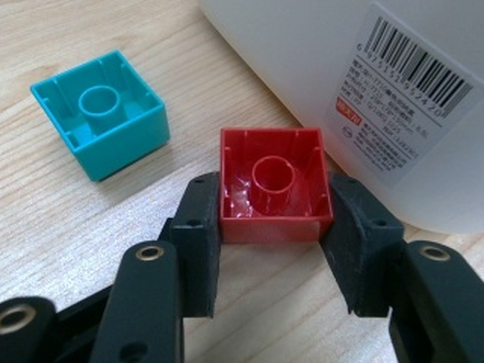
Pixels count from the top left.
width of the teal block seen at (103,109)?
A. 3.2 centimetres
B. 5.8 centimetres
A
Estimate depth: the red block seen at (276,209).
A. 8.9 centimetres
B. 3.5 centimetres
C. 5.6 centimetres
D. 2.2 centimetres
A
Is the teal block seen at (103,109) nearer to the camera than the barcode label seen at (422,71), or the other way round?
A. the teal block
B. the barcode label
B
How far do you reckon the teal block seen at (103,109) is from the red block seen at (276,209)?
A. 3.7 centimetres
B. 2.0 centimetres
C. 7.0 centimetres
C
